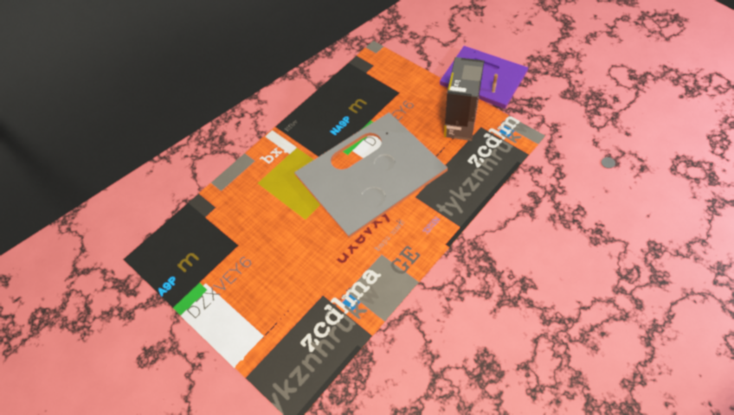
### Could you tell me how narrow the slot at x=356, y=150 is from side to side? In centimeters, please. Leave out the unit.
3.8

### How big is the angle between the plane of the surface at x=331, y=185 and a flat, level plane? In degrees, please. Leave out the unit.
0

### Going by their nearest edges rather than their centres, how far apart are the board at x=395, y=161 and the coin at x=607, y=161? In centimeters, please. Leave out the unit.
23.4

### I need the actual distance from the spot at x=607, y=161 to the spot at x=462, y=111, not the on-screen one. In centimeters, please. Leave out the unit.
23.6

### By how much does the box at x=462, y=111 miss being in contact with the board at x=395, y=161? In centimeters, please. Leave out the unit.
3.8

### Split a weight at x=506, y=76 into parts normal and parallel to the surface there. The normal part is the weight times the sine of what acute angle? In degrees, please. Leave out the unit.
90

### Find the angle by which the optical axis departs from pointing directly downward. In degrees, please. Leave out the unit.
31

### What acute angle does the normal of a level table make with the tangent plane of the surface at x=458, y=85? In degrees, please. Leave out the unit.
90

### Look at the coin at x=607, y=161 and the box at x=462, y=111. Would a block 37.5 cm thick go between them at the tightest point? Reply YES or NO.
NO

